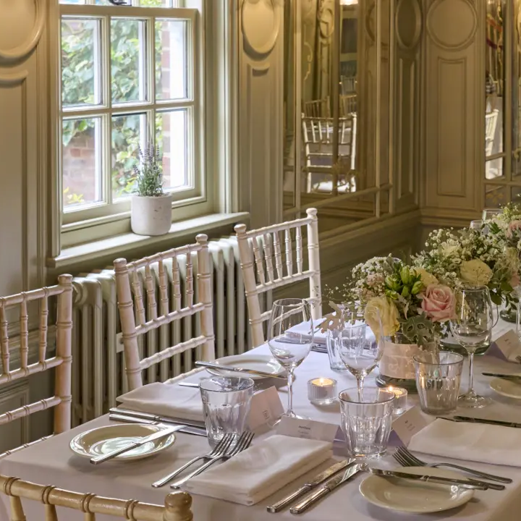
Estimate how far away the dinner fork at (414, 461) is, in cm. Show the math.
Endpoints: (392, 454), (505, 487)
Real size ≈ 21.3 cm
Apparent size = √((505 - 392)² + (487 - 454)²) = 118 px
Focal length ≈ 1100 px
Distance = focal length × real size / apparent size = 1100 × 21.3 / 118 = 198.6 cm
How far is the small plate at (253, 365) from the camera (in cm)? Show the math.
Endpoints: (211, 371), (285, 371)
Real size ≈ 17.5 cm
Apparent size = 285 - 211 = 74 px
Distance = focal length × real size / apparent size = 1100 × 17.5 / 74 = 260.1 cm
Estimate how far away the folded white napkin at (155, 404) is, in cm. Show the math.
Endpoints: (117, 398), (203, 412)
Real size ≈ 18.2 cm
Apparent size = √((203 - 117)² + (412 - 398)²) = 87 px
Distance = focal length × real size / apparent size = 1100 × 18.2 / 87 = 230.1 cm
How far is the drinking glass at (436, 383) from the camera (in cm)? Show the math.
Endpoints: (438, 351), (438, 415)
Real size ≈ 13.1 cm
Apparent size = 415 - 351 = 64 px
Distance = focal length × real size / apparent size = 1100 × 13.1 / 64 = 225.2 cm
